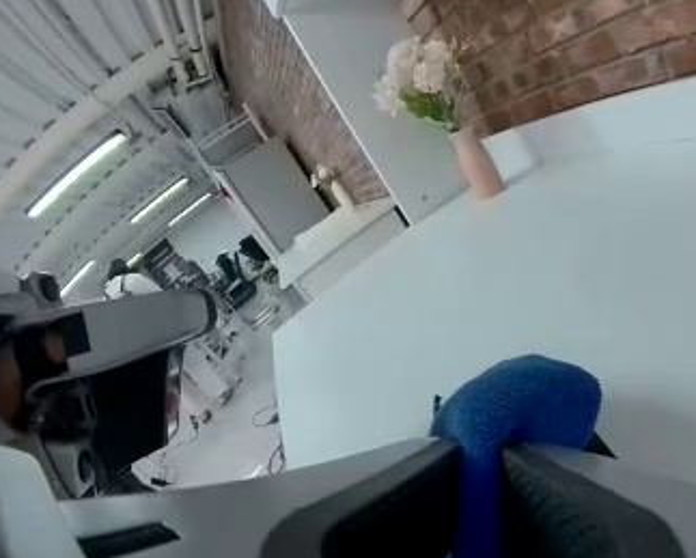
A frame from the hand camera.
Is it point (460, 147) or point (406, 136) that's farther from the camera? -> point (406, 136)
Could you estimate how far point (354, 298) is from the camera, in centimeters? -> 53.6 centimeters
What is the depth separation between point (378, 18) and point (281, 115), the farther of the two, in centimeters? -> 174.7 centimeters
